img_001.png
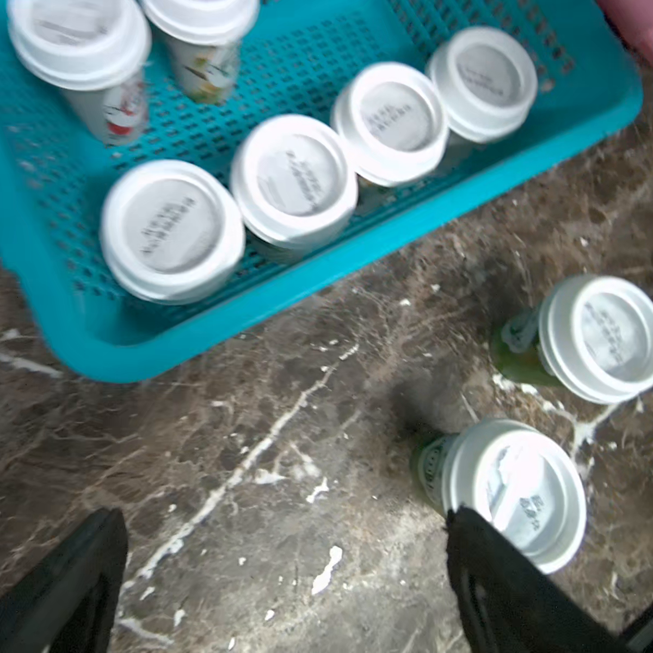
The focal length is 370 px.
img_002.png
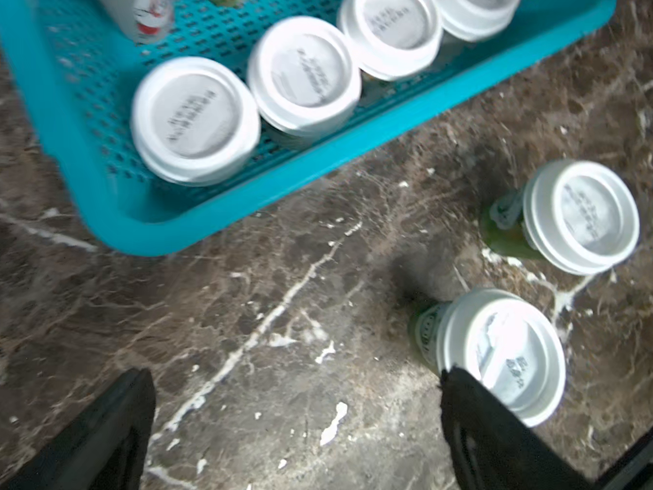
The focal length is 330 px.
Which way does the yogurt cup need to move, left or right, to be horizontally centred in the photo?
right

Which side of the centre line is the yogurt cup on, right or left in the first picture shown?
left

